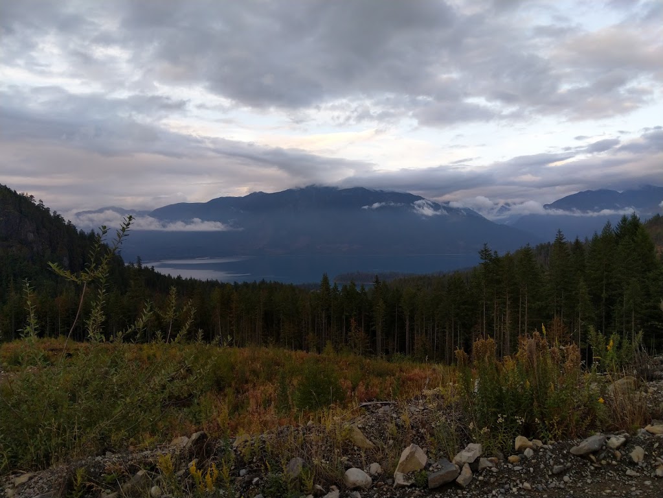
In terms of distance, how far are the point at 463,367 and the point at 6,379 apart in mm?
5516

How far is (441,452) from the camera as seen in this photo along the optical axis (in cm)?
388

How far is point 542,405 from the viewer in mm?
4109

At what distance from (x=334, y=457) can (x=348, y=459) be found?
317 mm

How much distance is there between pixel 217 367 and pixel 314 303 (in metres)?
45.4

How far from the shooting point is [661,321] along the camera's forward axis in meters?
31.0

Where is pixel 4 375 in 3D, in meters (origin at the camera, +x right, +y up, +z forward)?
(-4.22, -1.63, 4.83)

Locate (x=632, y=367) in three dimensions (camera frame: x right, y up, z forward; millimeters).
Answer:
(4489, -1760, 5578)

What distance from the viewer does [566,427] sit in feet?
13.2

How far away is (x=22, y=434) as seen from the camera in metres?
4.24

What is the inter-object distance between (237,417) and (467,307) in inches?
1628

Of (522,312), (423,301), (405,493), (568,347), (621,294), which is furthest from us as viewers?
(423,301)

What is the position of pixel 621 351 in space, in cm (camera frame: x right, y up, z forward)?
(394, -138, 509)

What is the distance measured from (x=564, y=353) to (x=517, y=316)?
38.2 m

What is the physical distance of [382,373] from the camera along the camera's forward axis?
1159 cm

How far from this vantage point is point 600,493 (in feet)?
10.3

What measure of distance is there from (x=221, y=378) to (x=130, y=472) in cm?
668

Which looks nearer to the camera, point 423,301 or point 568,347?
point 568,347

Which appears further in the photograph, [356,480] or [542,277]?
[542,277]

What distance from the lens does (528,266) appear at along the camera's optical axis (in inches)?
1527

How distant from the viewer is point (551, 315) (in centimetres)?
3800

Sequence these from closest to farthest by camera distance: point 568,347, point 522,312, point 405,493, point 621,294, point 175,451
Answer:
point 405,493, point 175,451, point 568,347, point 621,294, point 522,312

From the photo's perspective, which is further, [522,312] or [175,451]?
[522,312]
